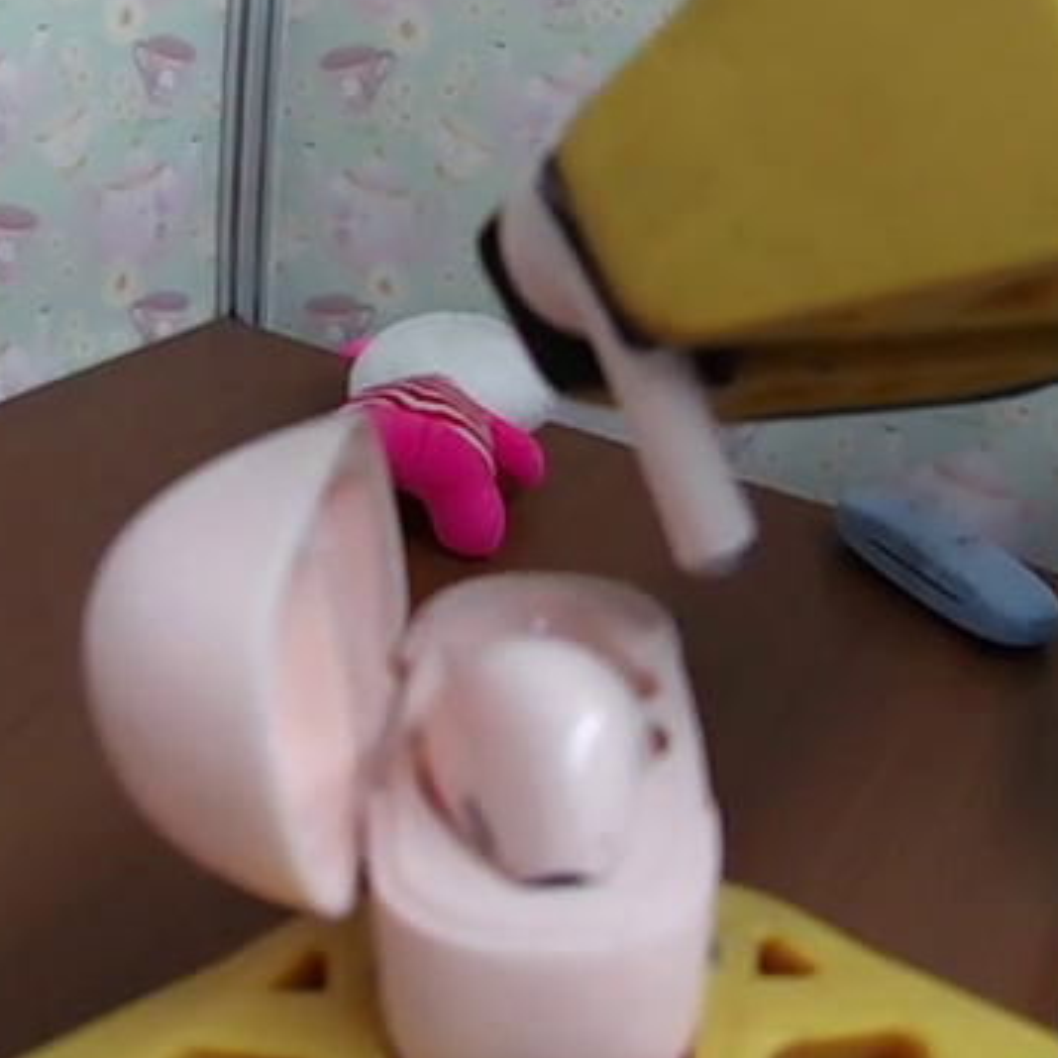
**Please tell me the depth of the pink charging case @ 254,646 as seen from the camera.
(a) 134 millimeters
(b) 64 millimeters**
(b) 64 millimeters

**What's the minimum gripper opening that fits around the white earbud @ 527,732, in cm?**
1.2 centimeters.

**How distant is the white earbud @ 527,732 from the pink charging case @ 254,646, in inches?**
0.6 inches.

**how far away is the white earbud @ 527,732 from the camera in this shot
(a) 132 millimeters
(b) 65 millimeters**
(b) 65 millimeters

